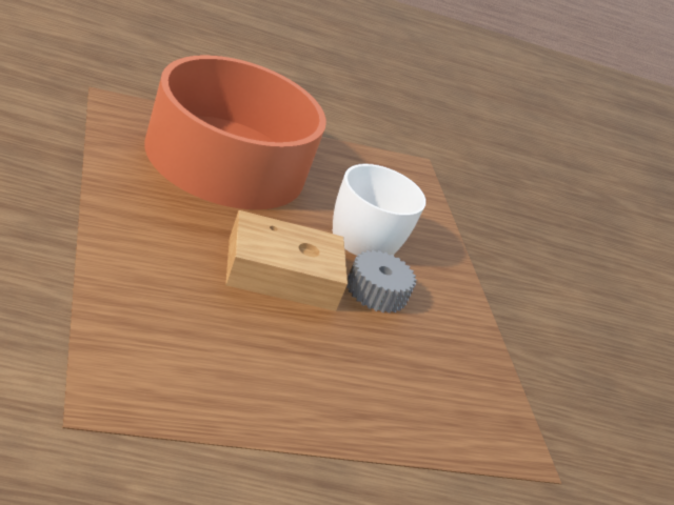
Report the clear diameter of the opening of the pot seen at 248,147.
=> Approximately 10.9cm
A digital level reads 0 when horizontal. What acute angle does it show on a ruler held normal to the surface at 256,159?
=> Approximately 0 degrees
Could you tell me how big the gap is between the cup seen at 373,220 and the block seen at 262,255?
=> Approximately 1.8cm
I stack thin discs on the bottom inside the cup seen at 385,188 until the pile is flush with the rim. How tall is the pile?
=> Approximately 4.0cm
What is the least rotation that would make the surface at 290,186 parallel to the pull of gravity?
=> Approximately 0 degrees
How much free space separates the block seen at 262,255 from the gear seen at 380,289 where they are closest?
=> Approximately 0.8cm
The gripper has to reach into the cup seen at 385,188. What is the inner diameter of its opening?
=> Approximately 5.5cm
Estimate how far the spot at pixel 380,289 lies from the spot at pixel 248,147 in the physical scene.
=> Approximately 12.8cm
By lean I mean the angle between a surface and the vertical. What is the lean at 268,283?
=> Approximately 0 degrees
